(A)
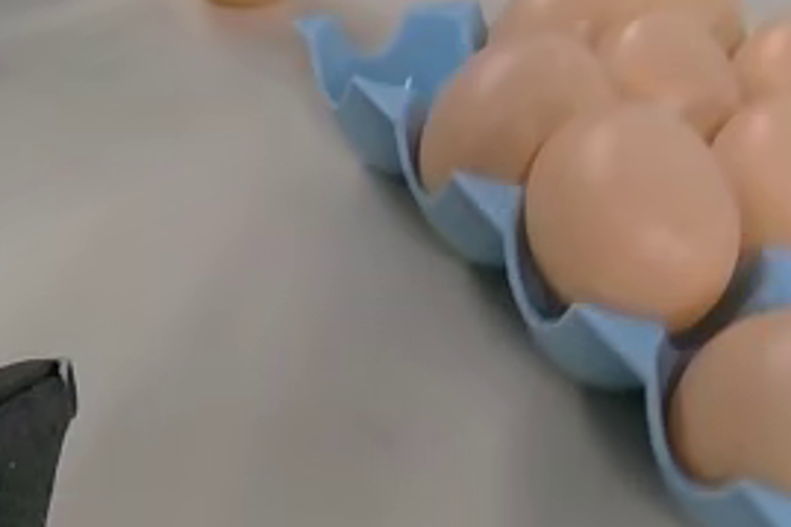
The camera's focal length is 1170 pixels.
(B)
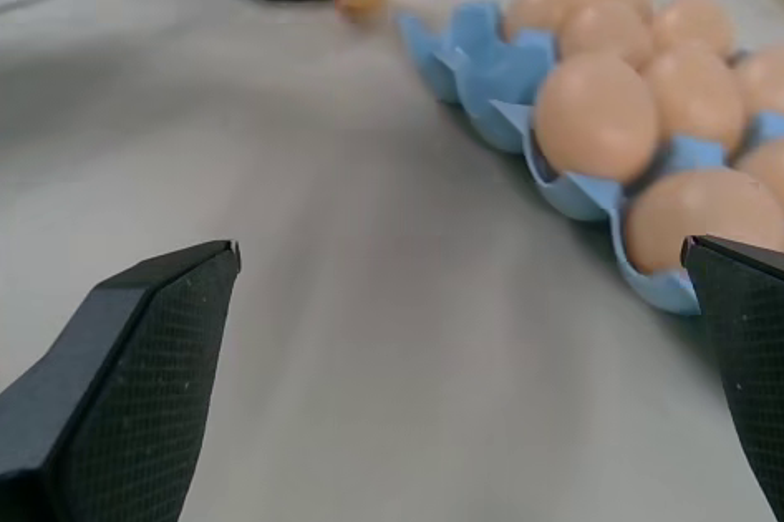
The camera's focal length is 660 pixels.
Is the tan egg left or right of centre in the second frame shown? right
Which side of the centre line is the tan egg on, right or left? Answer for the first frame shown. right
